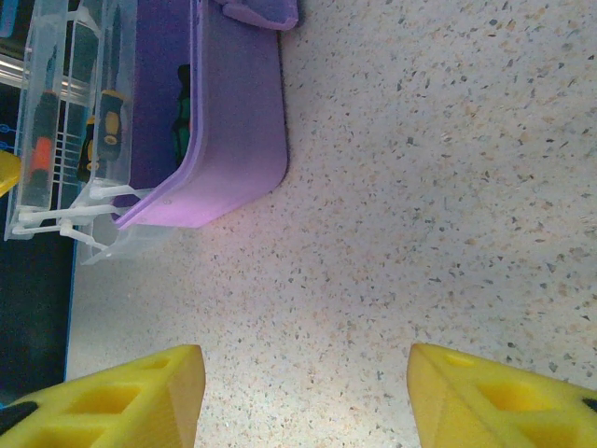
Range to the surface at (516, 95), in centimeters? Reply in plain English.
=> From where the picture was taken, the surface at (516, 95) is about 14.5 cm away.
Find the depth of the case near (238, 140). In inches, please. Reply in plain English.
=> The range from the camera to the case near (238, 140) is 8.4 in.
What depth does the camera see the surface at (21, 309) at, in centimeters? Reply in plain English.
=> The depth of the surface at (21, 309) is 68.4 cm.
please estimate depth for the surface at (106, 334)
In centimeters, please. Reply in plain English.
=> Seen from the camera, the surface at (106, 334) lies at a depth of 50.0 cm.
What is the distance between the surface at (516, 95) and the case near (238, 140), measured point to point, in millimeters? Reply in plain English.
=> Between the surface at (516, 95) and the case near (238, 140), the distance is 140 mm.
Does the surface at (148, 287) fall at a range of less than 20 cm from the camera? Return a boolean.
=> false
